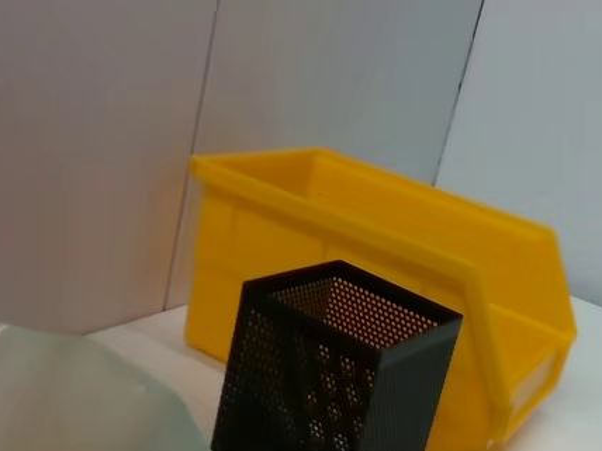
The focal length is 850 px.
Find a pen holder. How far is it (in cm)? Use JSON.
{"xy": [334, 436], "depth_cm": 34.3}
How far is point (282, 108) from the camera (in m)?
0.61
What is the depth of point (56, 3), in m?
0.42
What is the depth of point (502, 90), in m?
0.87
